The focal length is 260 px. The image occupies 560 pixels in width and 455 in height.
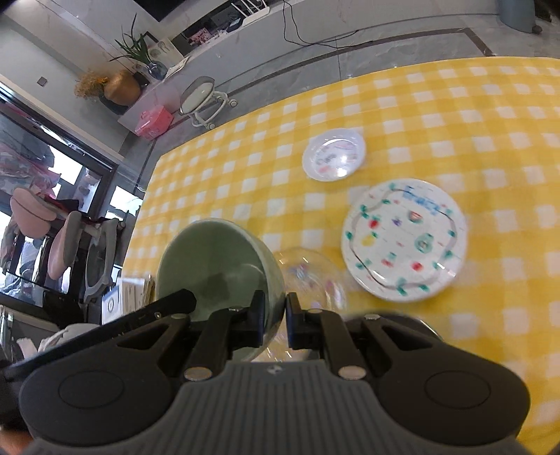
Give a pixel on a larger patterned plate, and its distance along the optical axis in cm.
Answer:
(404, 239), 26.6 cm

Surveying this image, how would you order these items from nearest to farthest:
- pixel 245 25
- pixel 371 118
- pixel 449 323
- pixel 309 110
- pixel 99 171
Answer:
pixel 449 323
pixel 371 118
pixel 309 110
pixel 245 25
pixel 99 171

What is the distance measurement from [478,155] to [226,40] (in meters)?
1.580

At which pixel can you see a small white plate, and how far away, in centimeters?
(334, 154), 36.1 centimeters

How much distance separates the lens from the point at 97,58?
55.72 inches

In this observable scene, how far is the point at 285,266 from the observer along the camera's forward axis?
33.7 cm

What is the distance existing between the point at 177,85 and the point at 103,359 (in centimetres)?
202.4

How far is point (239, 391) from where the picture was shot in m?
0.050

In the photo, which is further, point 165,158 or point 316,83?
point 316,83

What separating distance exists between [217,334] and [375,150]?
0.334 meters

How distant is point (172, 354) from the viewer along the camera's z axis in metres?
0.068

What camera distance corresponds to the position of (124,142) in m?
2.158

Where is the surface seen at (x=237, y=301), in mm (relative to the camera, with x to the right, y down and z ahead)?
(-26, 43, 168)

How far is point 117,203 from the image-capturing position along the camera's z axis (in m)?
1.814

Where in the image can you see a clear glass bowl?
(311, 276)

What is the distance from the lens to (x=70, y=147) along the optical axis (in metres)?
1.783

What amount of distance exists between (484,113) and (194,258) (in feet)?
1.327

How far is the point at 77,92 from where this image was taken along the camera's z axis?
1513 millimetres

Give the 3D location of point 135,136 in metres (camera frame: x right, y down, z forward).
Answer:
(-1.377, -0.970, 2.152)

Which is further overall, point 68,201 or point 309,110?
point 68,201
